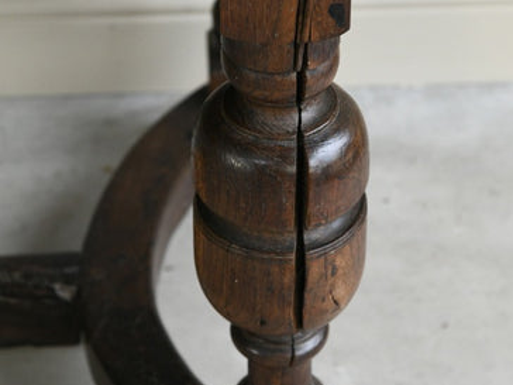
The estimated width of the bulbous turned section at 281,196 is 0.14 m.
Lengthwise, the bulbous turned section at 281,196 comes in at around 0.24 m.
